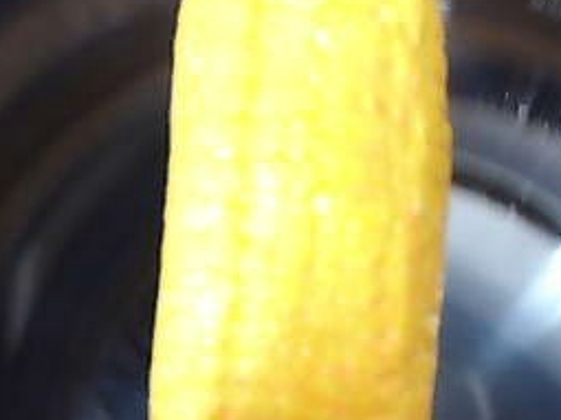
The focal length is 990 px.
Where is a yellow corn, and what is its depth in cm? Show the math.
Pixel: (311, 133)
Endpoints: (157, 324), (434, 342)
Size in the image = √((434 − 157)² + (342 − 324)²) = 278 px
Physical size ≈ 3.4 cm
Distance from the camera = focal length × physical size / size in the image = 990 × 3.4 / 278 = 12.1 cm
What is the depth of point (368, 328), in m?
0.115
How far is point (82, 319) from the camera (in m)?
0.225
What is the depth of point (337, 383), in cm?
11.4
